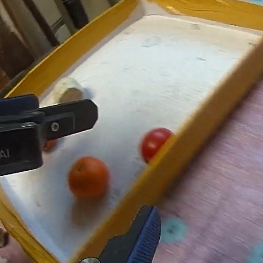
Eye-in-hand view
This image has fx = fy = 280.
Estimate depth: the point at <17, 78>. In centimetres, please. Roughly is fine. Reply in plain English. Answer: The range from the camera to the point at <17, 78> is 89 centimetres.
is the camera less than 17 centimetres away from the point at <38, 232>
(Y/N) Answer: N.
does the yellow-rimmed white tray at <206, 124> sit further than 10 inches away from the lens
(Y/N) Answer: N.
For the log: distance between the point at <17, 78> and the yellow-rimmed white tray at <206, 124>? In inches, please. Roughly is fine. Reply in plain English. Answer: Going straight from the point at <17, 78> to the yellow-rimmed white tray at <206, 124> covers 33 inches.
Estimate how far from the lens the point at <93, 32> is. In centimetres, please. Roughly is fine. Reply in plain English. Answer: The distance from the camera to the point at <93, 32> is 37 centimetres.
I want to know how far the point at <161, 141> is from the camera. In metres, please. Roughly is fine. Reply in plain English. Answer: From the lens, the point at <161, 141> is about 0.21 metres away.
